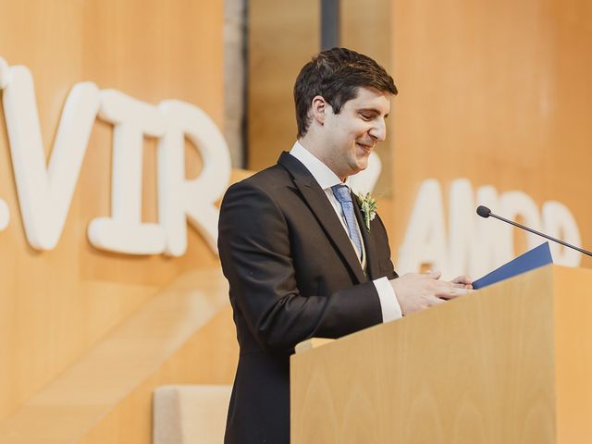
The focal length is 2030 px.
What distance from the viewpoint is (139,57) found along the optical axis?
845cm

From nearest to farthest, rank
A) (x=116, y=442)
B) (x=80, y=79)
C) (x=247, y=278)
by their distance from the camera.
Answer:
(x=247, y=278) → (x=116, y=442) → (x=80, y=79)

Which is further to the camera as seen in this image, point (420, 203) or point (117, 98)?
point (420, 203)

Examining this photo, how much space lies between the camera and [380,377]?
11.4ft

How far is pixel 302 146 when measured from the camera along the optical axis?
489 cm

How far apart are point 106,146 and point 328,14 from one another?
13.3 feet

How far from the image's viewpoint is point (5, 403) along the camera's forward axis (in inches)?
275

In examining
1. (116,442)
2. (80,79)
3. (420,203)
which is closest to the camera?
(116,442)

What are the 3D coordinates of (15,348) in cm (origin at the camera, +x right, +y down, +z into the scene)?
(-98, 44, 707)

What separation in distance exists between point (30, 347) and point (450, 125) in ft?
18.5

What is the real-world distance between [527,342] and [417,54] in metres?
9.15

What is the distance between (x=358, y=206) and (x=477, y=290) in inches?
70.3

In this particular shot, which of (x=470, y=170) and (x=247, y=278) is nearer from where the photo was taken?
(x=247, y=278)

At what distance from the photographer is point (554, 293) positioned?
9.59 feet

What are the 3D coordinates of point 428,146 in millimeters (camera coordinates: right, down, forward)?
(790, -448, 12070)

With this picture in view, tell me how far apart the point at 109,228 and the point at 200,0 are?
172 cm

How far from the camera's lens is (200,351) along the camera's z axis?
7.39 m

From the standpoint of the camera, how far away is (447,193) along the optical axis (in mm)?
12195

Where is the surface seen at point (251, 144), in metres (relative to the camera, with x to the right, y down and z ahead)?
(-0.27, -0.46, 12.05)

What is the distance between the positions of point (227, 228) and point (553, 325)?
1.57 metres

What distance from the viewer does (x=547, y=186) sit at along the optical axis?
45.1 ft

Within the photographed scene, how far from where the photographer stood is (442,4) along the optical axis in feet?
40.8

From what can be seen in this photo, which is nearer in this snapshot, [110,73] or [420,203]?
[110,73]
